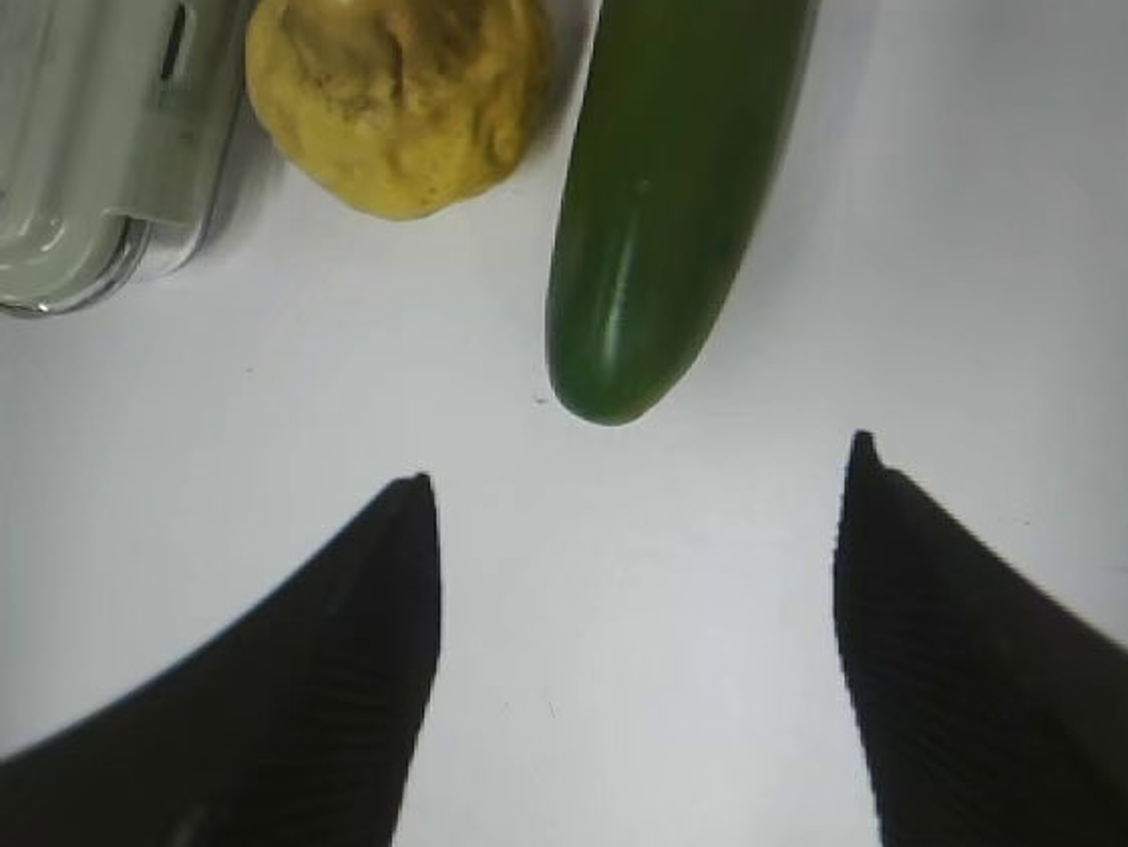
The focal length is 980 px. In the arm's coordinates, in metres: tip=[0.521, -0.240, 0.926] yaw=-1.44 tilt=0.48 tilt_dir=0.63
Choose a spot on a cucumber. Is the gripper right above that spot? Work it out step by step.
Cucumber: at (704, 23)
Going straight down, the gripper lands at: (752, 422)
Error right in the image ≈ -0.007 m
Error up in the image ≈ 0.091 m
Image right, in the arm's axes = (cos(yaw), sin(yaw)) = (cos(-1.44), sin(-1.44)) = (0.130, -0.991)
Image up, in the arm's axes = (-sin(yaw), cos(yaw)) = (0.991, 0.130)
Move = error right × image right + error up × image up = -0.007 × (0.130, -0.991) + 0.091 × (0.991, 0.130) = (0.089, 0.019) m
New position = tip + move = (0.521, -0.240) + (0.089, 0.019) = (0.610, -0.221) m
Distance to move = √(0.089² + 0.019²) = 0.091 m
Lined up (within 0.02 m)? 0.091 ≥ 0.02, so no
